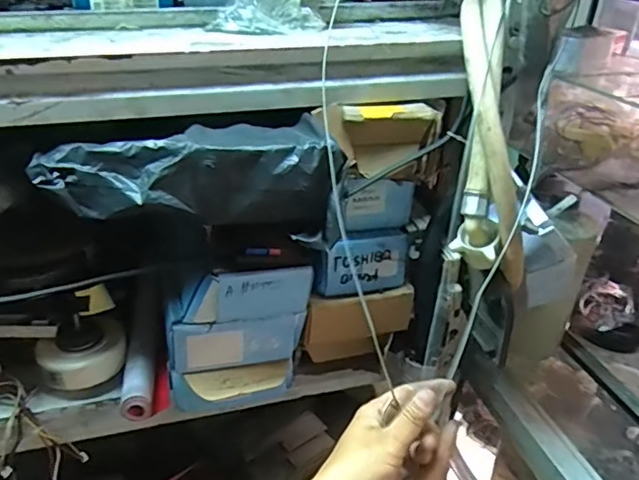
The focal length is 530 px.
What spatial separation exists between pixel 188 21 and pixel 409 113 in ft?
0.788

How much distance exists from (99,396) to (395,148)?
0.391m

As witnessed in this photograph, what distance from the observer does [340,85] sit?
0.454 meters

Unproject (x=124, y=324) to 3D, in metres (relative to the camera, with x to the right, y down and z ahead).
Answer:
(-0.226, 0.098, 0.609)

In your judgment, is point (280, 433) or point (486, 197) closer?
point (486, 197)

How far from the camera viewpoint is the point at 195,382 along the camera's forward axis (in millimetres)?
500

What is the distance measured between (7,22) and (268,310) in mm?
362

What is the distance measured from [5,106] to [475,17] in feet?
1.276

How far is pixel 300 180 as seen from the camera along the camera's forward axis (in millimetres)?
413

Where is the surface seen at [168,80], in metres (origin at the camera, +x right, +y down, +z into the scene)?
(-0.122, -0.130, 0.423)

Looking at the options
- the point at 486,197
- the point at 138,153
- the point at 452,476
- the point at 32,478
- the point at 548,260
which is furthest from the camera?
the point at 452,476

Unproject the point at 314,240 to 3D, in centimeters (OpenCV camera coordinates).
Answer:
(-0.4, 0.0, 43.8)

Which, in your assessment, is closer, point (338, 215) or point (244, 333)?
point (338, 215)

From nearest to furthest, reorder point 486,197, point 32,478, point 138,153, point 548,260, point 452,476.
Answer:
point 138,153 < point 486,197 < point 548,260 < point 32,478 < point 452,476

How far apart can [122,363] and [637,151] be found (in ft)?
2.182

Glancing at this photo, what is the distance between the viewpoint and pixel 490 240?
468 mm

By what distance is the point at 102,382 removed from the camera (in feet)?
1.798

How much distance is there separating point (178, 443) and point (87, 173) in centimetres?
53.0

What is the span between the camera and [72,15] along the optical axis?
19.23 inches

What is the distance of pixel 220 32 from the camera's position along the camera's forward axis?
48.5cm

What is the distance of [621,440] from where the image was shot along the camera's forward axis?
0.766m

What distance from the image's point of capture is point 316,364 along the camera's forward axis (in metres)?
0.581

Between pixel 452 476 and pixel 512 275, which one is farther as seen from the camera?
pixel 452 476
